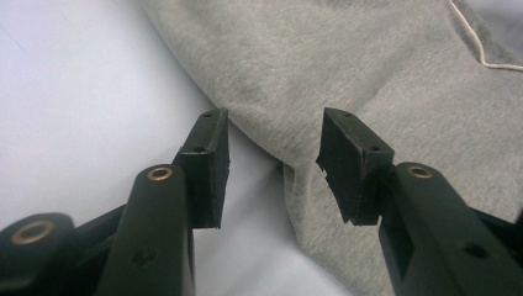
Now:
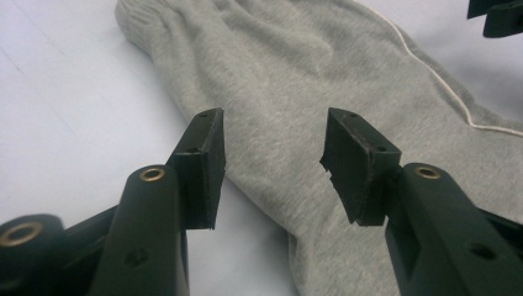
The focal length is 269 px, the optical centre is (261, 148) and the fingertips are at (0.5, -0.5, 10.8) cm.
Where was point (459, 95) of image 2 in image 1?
[475, 29]
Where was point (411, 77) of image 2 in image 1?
[426, 2]
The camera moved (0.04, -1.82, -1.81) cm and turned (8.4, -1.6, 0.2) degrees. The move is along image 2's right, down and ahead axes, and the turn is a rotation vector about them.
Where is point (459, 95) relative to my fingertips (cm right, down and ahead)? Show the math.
In image 1: (475, 29)
Lens distortion: small
With the camera's turn undone = (475, 29) rotated by (-8.4, 1.6, -0.2) degrees = (476, 71)
Parallax in y = 71 - 95 = -24 px
Pixels from centre = 71 - 148 = -77 px
Depth = (focal length * move down - pixels from centre * move ahead) / parallax = (269 * (-1.82) - (-77) * (-1.81)) / (-24) = (-489.58 - 139.37) / (-24) = -628.95 / (-24) = 26.2 cm
Right of the camera: about 19.5 cm
Down from the camera: about -5.2 cm
Offset = (right, down, depth) - fingertips = (19.5, -5.2, 26.2) - (0.5, -0.5, 10.8) = (19.0, -4.7, 15.4) cm
Is that point where the fingertips would close? no
